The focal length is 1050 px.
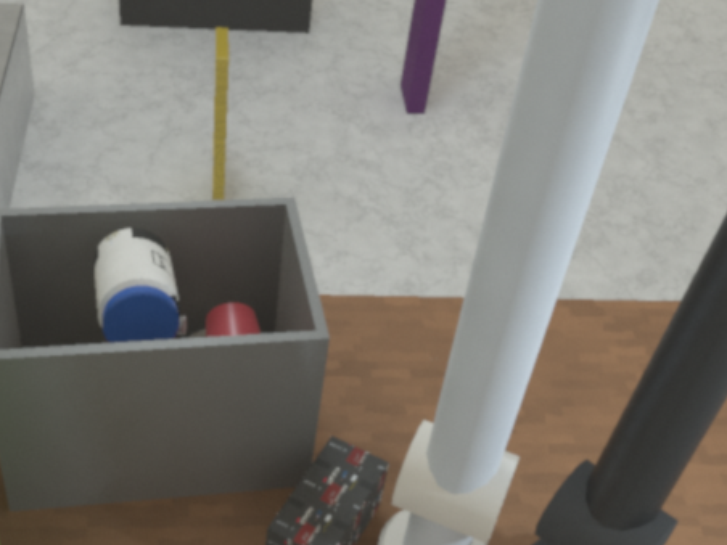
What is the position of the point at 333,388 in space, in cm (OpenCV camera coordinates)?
(-3.4, 13.0, 117.7)

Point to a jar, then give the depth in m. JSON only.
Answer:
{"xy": [135, 288], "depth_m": 0.932}

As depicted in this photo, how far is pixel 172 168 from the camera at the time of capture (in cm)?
289.8

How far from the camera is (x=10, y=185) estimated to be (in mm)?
2698

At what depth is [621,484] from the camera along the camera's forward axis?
0.868m

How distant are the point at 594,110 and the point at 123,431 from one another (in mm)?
555

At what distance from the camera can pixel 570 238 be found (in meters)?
0.680

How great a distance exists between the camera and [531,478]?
111.7cm

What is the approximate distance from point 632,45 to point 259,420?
0.542 metres

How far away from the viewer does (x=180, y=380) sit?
3.035ft

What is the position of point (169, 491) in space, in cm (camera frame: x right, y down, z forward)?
(-19.4, 21.9, 103.3)

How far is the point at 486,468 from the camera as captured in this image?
0.859m

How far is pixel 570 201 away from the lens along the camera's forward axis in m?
0.650

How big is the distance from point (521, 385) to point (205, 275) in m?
0.432
